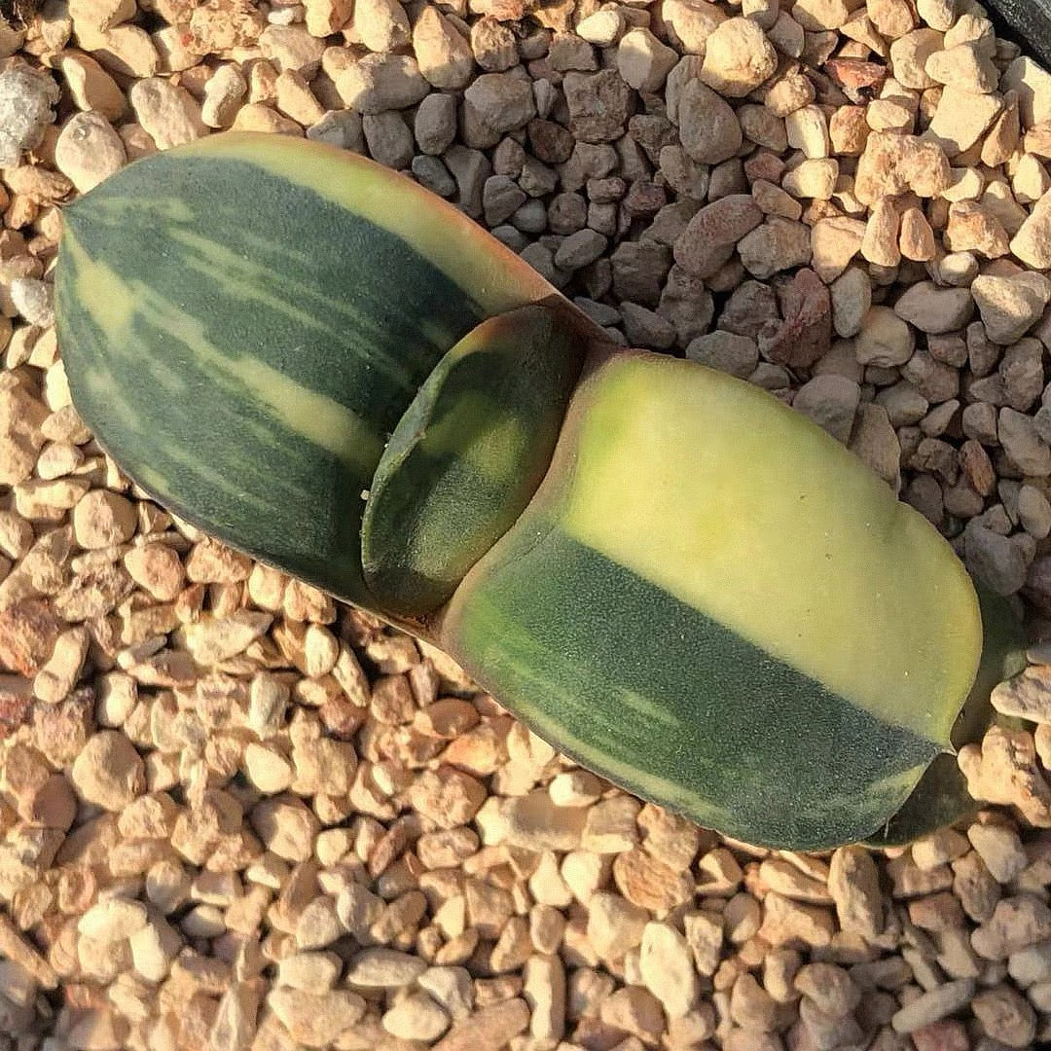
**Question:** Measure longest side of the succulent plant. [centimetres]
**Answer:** 8.1

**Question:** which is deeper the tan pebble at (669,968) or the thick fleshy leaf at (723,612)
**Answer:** tan pebble

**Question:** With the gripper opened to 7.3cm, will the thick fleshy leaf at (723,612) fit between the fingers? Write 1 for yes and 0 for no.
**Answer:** 1

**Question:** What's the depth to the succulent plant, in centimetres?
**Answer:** 14.1

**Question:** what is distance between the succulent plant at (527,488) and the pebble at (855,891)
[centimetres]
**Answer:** 5.2

